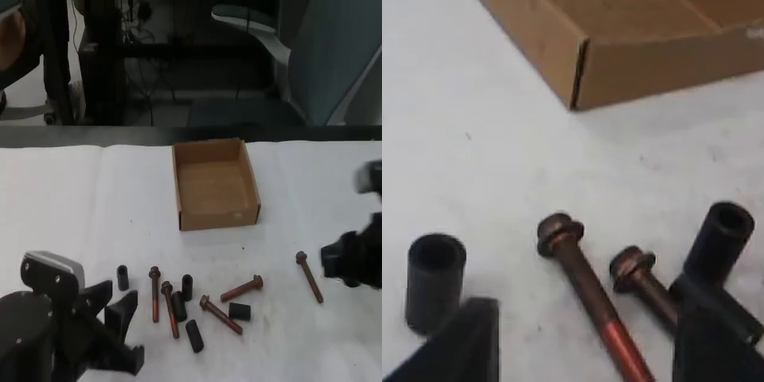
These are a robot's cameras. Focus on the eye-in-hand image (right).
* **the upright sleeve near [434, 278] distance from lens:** 17.7 cm
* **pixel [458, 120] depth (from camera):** 27.8 cm
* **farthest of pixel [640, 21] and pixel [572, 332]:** Pixel [640, 21]
